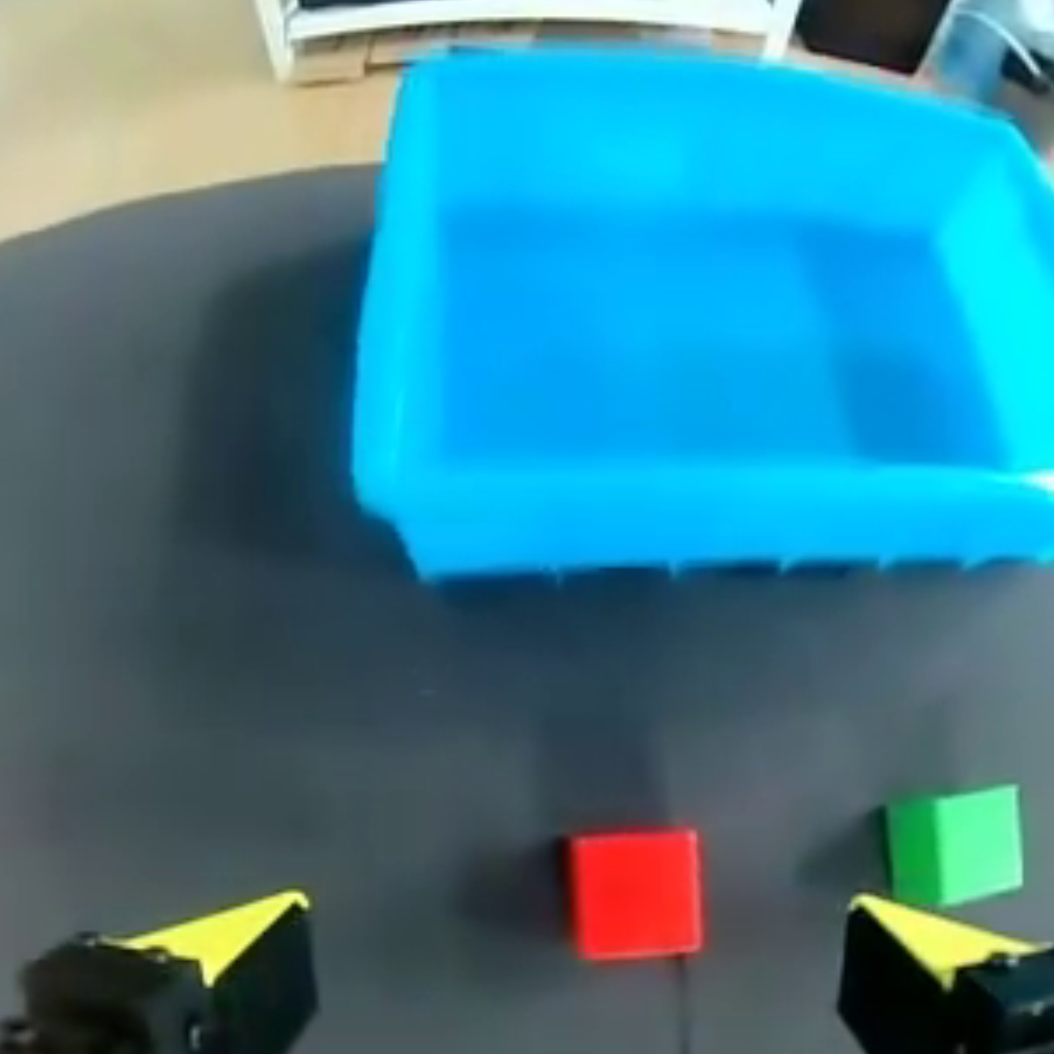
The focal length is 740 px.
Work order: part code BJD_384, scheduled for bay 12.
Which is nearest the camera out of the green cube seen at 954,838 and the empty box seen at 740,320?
green cube

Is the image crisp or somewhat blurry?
Somewhat blurry

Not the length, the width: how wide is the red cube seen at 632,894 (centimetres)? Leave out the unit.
3.1

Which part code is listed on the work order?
BJD_384

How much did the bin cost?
The photo doesn't show its price, so I can't tell.

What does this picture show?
A gripper's two yellow-and-black fingers are over a dark table holding a red cube, a green cube and an empty blue bin.

